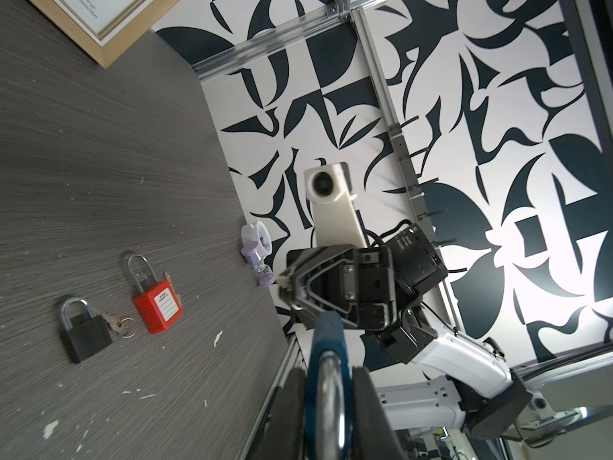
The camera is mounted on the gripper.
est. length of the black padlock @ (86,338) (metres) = 0.052
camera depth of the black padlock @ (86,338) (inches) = 9.2
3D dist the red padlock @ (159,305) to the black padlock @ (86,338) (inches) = 3.1
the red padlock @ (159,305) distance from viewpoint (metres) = 0.310
